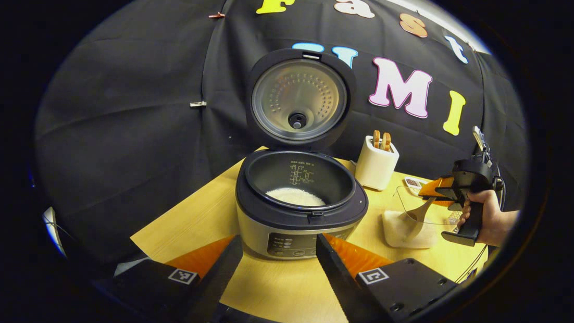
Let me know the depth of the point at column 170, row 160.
68.6 centimeters
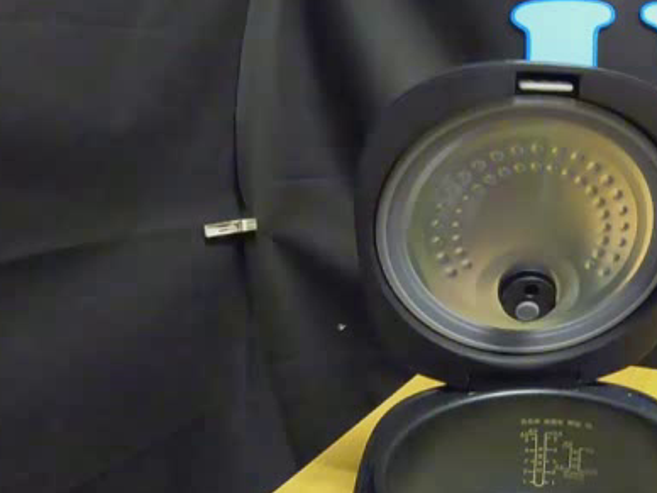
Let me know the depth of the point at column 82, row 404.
73.5 centimeters
